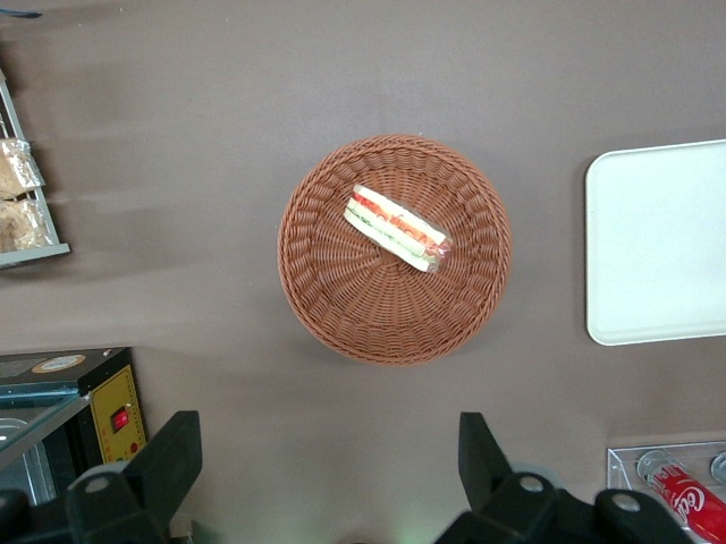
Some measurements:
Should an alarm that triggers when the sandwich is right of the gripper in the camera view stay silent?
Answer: no
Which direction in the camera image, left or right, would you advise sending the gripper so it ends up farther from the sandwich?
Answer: left
